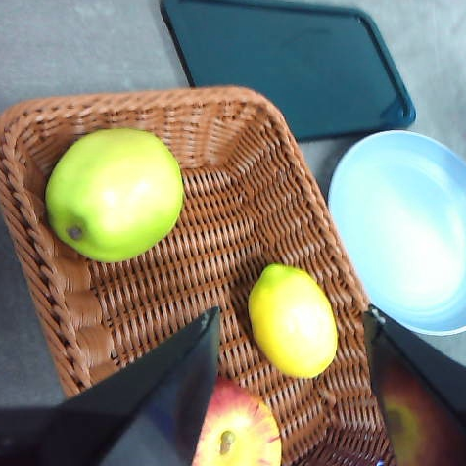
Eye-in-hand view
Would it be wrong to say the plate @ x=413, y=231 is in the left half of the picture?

Yes.

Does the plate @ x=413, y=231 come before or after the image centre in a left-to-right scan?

After.

